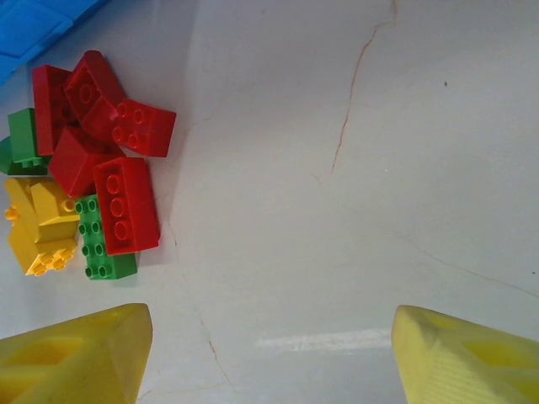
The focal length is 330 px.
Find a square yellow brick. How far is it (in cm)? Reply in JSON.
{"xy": [55, 206], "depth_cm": 24.2}
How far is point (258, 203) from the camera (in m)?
0.198
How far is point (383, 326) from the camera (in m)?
0.168
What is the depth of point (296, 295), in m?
0.190
